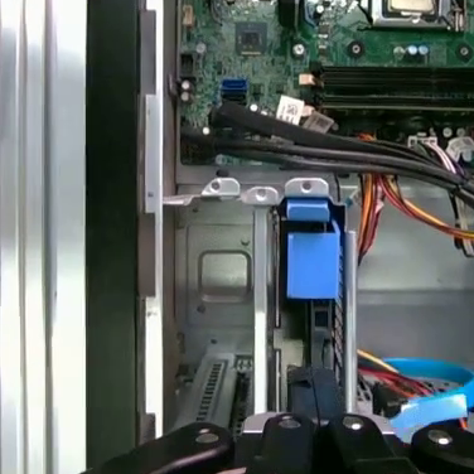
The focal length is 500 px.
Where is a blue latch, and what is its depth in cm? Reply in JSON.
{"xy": [314, 251], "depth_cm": 19.9}
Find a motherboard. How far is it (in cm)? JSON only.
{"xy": [348, 8], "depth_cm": 33.9}
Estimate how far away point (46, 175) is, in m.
0.352
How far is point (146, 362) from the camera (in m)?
0.187
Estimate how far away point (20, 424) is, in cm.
35.3
